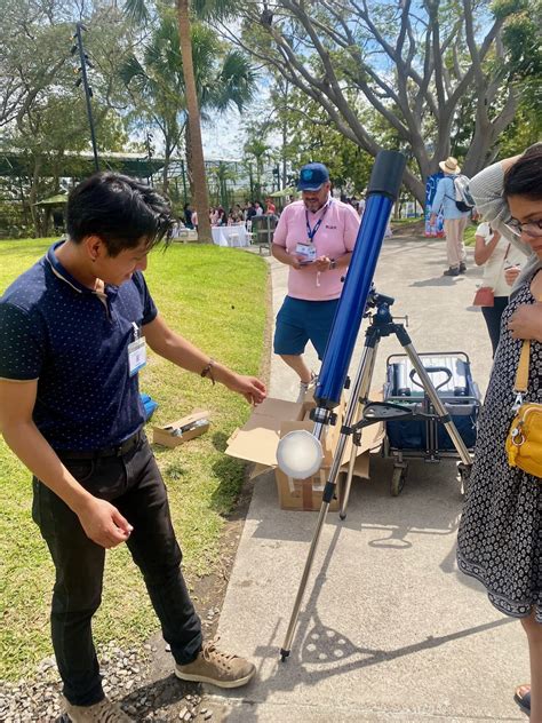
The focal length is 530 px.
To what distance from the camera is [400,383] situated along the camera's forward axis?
11.6ft

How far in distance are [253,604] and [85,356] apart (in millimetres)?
1545

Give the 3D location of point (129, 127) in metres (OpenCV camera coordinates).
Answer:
(-7.05, -11.67, 26.61)

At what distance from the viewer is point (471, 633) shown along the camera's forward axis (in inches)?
87.2

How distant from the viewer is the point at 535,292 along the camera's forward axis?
143cm

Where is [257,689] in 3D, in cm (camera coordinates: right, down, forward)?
(-5, 124, 202)

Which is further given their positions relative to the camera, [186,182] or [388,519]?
[186,182]

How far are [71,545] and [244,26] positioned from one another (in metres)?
20.6

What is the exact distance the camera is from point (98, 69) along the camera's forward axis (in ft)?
77.8

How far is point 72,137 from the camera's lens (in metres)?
25.0

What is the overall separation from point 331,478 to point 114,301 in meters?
1.07

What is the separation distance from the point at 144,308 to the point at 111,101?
2695cm

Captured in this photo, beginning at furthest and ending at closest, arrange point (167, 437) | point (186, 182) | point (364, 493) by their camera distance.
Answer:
1. point (186, 182)
2. point (167, 437)
3. point (364, 493)

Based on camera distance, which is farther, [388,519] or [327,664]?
[388,519]

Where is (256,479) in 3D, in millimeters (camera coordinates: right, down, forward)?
(-95, 790, 3559)

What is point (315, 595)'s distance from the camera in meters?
2.48

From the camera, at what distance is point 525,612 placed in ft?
5.05

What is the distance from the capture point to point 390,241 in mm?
15906

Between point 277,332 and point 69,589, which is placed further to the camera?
point 277,332

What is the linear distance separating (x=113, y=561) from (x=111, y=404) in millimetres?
1452

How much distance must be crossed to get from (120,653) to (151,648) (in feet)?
0.41

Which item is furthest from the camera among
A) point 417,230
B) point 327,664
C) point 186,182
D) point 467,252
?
point 186,182

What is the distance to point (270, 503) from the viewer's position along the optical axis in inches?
128
